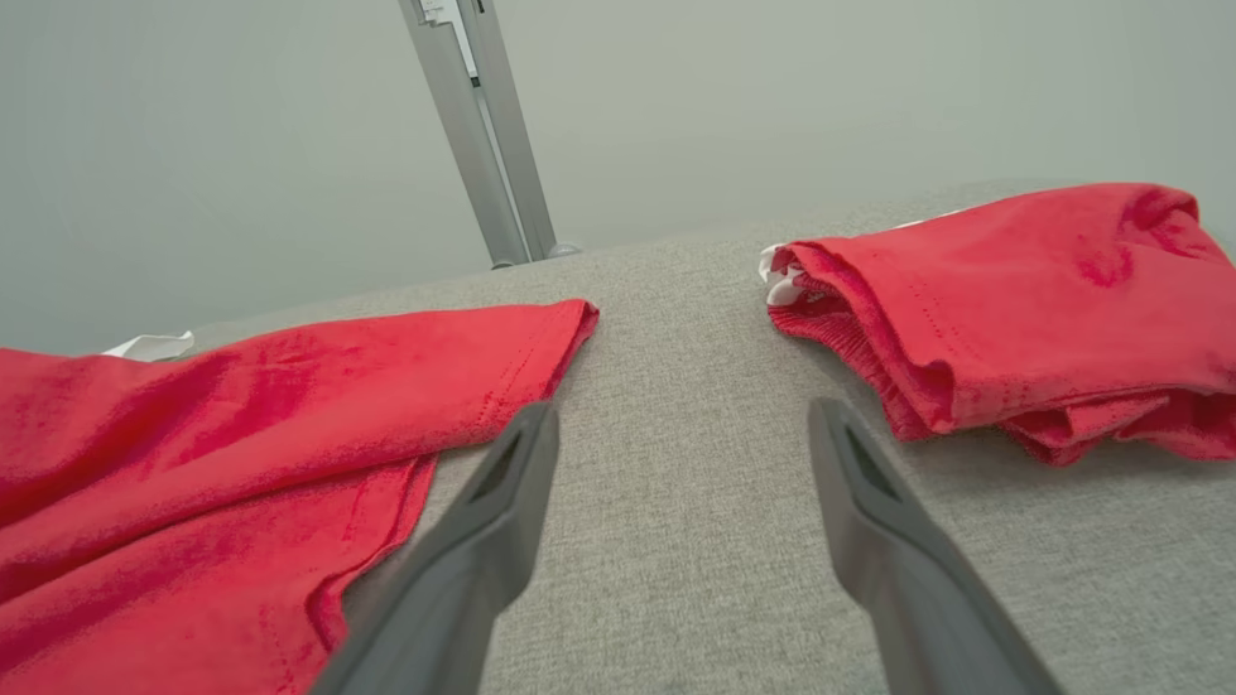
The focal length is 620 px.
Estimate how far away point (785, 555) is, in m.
0.177
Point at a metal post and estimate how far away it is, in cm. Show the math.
Pixel: (461, 95)
Edge pixels: (434, 95), (511, 74)
Size in pixels = sqrt((511 - 434)^2 + (95 - 74)^2) = 80 px
Physical size ≈ 7.5 cm
Distance = focal length * physical size / size in pixels = 620 * 7.5 / 80 = 58.1 cm
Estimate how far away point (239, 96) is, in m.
0.548
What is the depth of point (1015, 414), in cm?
16.0
